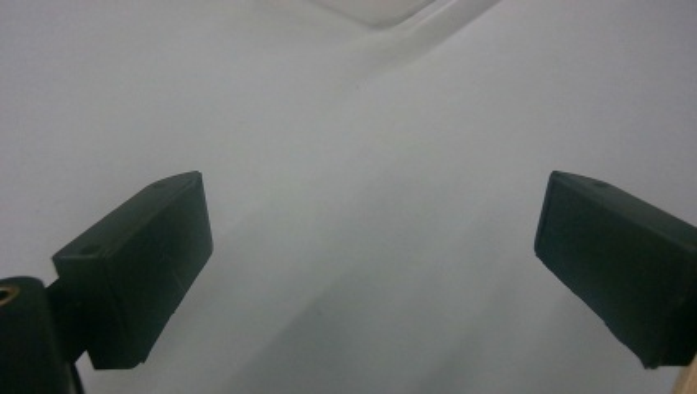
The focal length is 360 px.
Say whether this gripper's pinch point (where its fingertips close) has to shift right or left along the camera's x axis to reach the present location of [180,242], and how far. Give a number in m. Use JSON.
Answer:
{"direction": "left", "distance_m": 0.050}

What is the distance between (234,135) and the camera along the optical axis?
178 mm

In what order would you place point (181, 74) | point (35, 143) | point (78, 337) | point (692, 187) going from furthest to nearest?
point (181, 74) > point (35, 143) > point (692, 187) > point (78, 337)

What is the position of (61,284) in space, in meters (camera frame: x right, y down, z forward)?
(-0.050, 0.015, 0.062)

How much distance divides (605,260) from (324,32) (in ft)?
0.69

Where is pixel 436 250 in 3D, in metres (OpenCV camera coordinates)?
(0.033, 0.020, 0.135)

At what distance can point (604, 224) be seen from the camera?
0.244 ft

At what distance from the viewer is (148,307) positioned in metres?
0.07

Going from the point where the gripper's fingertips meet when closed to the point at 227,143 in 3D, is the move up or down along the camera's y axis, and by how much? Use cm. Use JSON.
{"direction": "up", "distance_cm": 2.8}

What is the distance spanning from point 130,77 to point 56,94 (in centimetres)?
4.1

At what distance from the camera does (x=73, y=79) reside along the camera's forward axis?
0.21 m

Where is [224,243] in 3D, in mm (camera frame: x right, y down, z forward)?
(-49, 18, 141)

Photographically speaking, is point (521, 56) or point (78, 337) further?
point (521, 56)

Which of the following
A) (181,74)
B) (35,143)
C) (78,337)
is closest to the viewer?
(78,337)

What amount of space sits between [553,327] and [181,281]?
4.50 inches

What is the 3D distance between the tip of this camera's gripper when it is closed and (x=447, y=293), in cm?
4.3

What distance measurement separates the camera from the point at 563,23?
0.737 ft

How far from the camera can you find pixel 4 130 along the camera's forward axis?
0.617ft

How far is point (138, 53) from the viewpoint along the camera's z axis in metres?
0.23

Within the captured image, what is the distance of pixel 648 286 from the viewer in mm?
66

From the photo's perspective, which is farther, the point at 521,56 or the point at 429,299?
the point at 521,56

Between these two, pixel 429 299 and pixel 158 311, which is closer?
pixel 158 311

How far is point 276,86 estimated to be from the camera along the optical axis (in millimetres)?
200

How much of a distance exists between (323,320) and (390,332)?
0.075 feet

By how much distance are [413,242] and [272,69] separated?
137 millimetres

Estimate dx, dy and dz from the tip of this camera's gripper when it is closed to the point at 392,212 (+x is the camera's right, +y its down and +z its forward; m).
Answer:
(0.008, 0.004, 0.035)
